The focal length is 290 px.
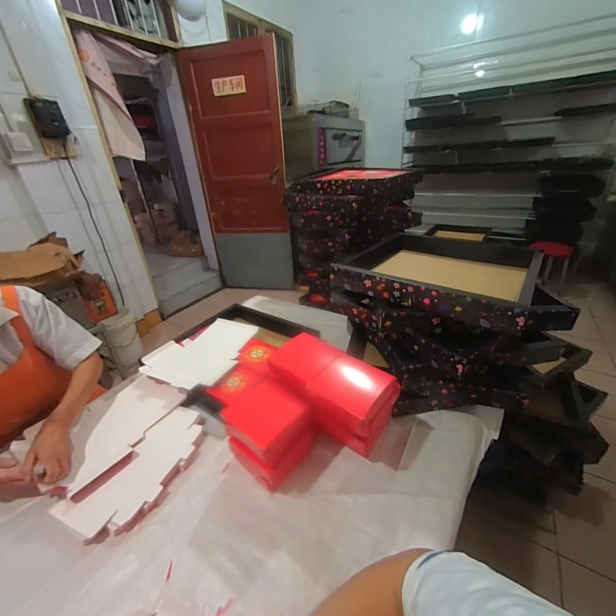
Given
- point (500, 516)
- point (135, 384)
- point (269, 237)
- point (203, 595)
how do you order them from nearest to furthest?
point (203, 595)
point (135, 384)
point (500, 516)
point (269, 237)

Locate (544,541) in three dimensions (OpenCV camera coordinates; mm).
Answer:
(812, 800, 999)

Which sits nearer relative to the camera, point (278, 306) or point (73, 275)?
point (278, 306)

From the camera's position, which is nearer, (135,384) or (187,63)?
(135,384)

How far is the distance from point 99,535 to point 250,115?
248.1 cm

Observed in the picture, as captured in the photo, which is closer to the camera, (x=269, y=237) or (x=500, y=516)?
(x=500, y=516)

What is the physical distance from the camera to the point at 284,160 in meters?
2.310

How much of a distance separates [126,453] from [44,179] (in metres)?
1.782

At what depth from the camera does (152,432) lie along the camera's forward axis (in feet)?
2.370

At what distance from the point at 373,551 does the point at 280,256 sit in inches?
97.31

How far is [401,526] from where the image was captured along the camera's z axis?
0.519 m

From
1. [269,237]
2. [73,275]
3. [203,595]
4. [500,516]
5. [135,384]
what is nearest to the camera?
[203,595]

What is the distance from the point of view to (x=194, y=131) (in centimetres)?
231.5

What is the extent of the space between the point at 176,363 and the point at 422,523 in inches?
30.71

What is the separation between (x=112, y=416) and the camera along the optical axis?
0.760 meters

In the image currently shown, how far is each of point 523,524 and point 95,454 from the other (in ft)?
4.550

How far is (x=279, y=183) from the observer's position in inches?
94.68

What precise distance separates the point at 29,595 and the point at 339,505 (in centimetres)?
53.8

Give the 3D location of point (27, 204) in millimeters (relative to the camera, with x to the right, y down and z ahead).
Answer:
(-1566, -576, 1629)

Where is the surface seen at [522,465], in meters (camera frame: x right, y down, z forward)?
(0.806, 0.593, 1.095)

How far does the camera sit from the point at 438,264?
0.898 m

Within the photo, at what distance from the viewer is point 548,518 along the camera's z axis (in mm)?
1012

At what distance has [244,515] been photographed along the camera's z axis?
1.834 feet
